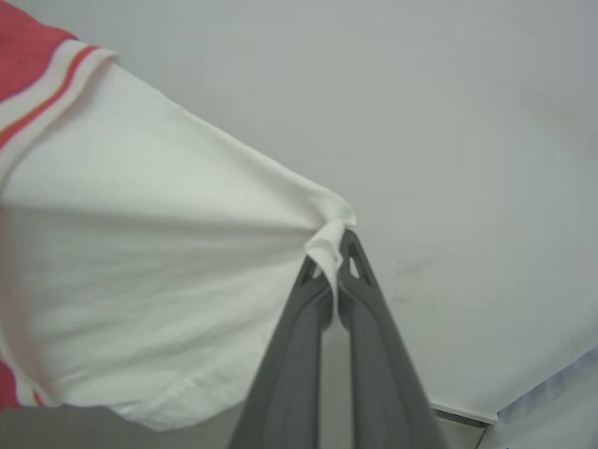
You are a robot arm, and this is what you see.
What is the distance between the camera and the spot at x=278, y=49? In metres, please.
0.425
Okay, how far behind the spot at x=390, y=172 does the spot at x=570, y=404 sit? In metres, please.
0.137
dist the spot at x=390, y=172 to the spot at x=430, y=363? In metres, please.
0.525
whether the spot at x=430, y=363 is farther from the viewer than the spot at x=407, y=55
Yep
